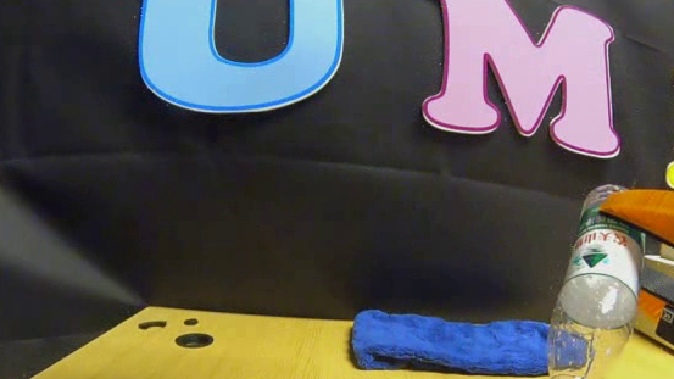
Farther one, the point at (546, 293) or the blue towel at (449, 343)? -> the point at (546, 293)
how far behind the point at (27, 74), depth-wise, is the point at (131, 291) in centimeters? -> 15 cm
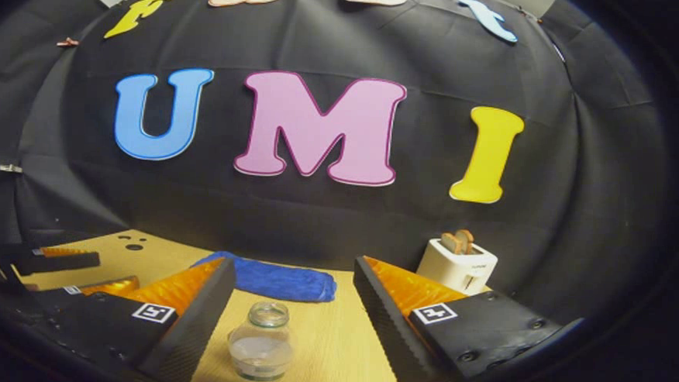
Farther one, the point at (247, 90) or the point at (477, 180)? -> the point at (477, 180)
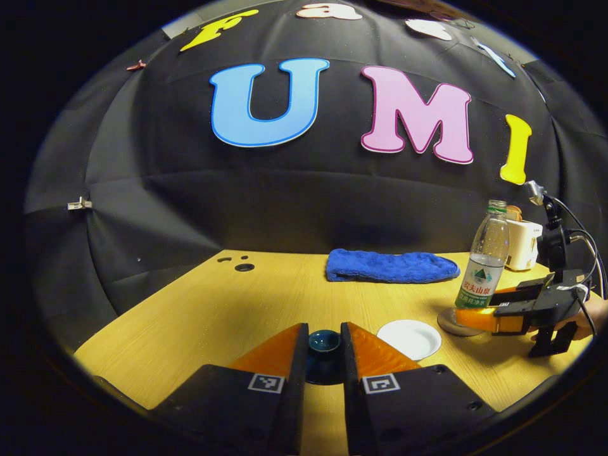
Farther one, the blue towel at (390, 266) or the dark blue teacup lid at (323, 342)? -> the blue towel
